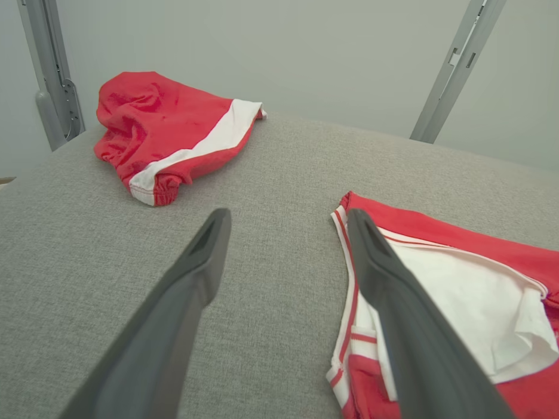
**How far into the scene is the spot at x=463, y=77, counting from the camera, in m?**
0.710

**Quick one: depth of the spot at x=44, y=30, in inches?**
25.8

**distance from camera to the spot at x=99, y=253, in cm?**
21.8

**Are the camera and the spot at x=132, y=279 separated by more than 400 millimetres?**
no

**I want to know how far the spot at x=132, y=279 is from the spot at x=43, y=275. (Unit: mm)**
61

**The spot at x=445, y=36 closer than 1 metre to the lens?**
yes

